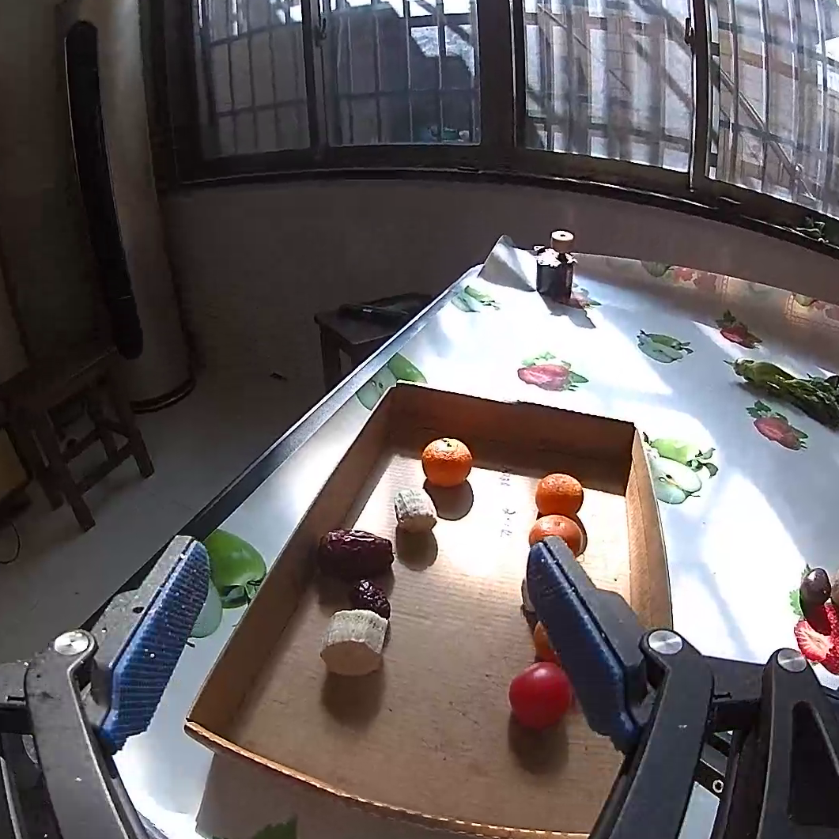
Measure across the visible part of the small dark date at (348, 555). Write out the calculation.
True size ≈ 4.4 cm
Opposite edges: (317, 555), (393, 555)
Size in the image = 393 - 317 = 76 px
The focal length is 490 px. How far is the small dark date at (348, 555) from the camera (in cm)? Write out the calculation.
Distance = focal length × true size / size in the image = 490 × 4.4 / 76 = 28.4 cm
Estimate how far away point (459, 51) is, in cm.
120.5
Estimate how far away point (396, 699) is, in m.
0.210
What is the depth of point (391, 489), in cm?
34.3
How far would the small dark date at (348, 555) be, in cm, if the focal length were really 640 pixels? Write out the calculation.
Distance = focal length × true size / size in the image = 640 × 4.4 / 76 = 37.1 cm
